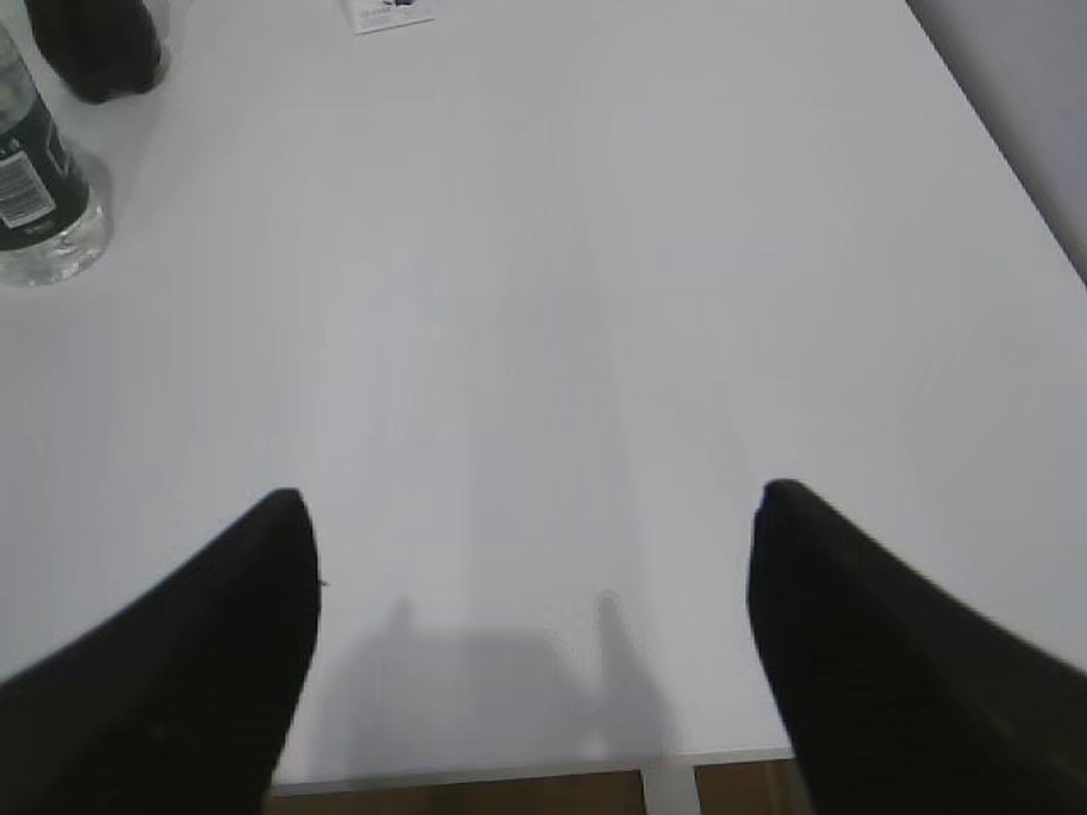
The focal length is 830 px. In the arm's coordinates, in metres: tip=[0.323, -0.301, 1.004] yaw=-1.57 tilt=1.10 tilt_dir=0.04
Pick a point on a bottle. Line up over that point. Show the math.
Bottle: at (55, 228)
Spot straight below the gripper: (570, 808)
Offset right in the picture ~ -0.203 m
Offset up in the picture ~ 0.211 m
Picture right, in the arm's axes = (cos(yaw), sin(yaw)) = (cos(-1.57), sin(-1.57)) = (0.001, -1.000)
Picture up, in the arm's axes = (-sin(yaw), cos(yaw)) = (1.000, 0.001)
Move = offset right * picture right + offset up * picture up = -0.203 * (0.001, -1.000) + 0.211 * (1.000, 0.001) = (0.211, 0.203) m
Target = tip + move = (0.323, -0.301) + (0.211, 0.203) = (0.534, -0.098) m
Distance to move = sqrt(0.211**2 + 0.203**2) = 0.293 m
Lined up before moving (within 0.02 m)? 0.293 >= 0.02, so no
